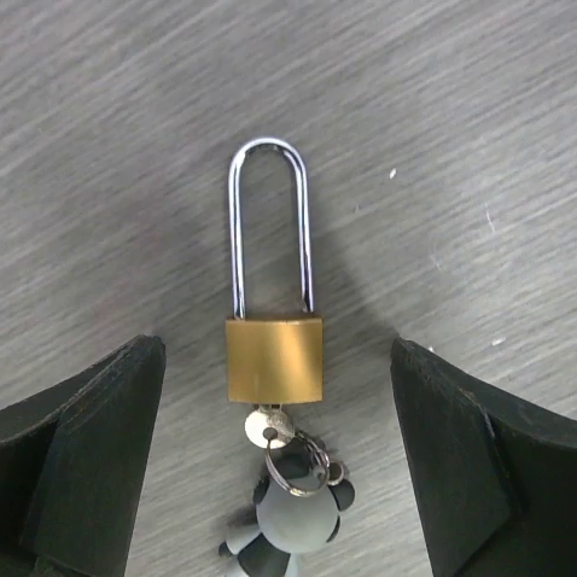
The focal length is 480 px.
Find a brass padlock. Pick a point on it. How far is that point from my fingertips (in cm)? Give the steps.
Where the fingertips would meet: at (277, 348), depth ≈ 14.9 cm
Brass padlock: at (275, 350), depth ≈ 14.1 cm
Forward = object depth − fingertip depth = 14.1 − 14.9 = -0.8 cm
Right of the fingertips ≈ 0.0 cm
Down from the fingertips ≈ 0.0 cm
Straight-line distance = √(forward² + right² + down²) = √((-0.8)² + 0.0² + 0.0²) = 0.8 cm
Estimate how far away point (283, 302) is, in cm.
15.1
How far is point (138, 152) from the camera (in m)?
0.142
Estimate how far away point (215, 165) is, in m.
0.142
